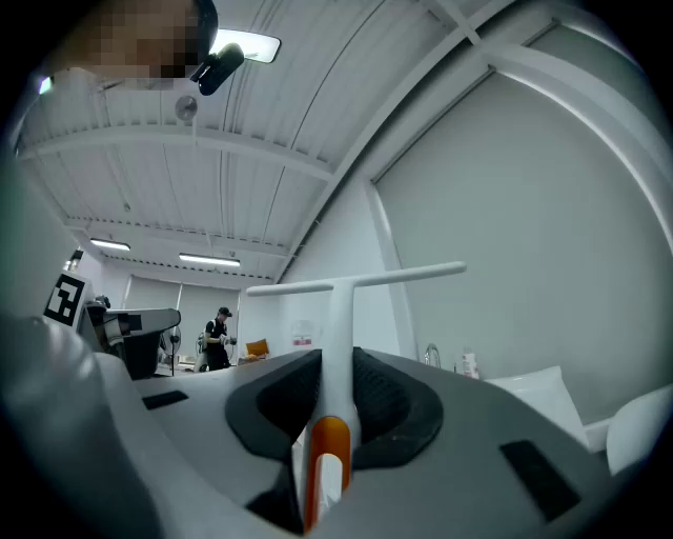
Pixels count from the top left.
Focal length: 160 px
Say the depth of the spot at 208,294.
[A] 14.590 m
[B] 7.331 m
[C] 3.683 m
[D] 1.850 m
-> C
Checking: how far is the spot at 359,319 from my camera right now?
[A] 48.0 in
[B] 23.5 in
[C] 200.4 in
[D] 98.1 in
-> A
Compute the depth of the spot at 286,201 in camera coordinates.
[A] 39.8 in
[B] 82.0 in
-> B
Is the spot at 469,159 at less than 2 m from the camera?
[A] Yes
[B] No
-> A
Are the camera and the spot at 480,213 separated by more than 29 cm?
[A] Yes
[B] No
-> A
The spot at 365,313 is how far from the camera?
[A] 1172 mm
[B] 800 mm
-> A
